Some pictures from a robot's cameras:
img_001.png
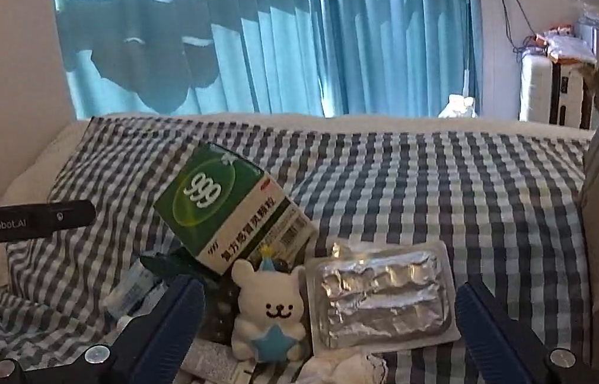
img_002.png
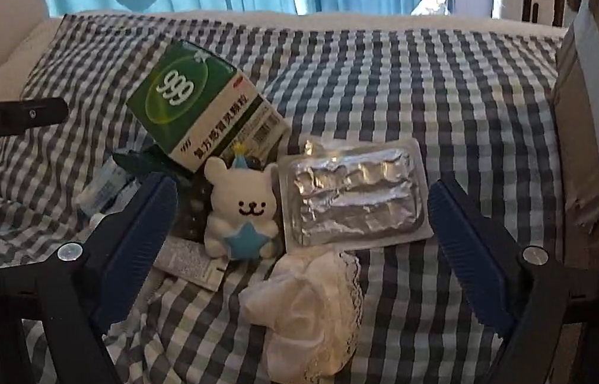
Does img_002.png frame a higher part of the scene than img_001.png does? no
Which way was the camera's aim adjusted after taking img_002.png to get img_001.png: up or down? up
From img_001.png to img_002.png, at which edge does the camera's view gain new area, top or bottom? bottom
